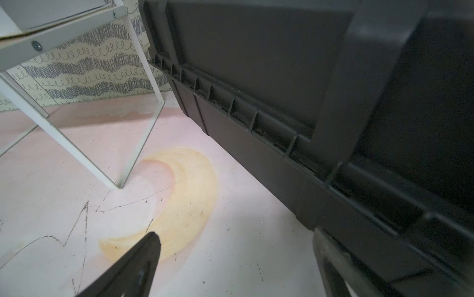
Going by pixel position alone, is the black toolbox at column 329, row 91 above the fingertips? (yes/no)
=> Yes.
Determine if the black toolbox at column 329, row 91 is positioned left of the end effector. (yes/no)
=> no
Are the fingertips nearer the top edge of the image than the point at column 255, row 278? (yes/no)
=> Yes.
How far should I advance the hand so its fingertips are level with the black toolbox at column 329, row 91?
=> 1.1 cm ahead.
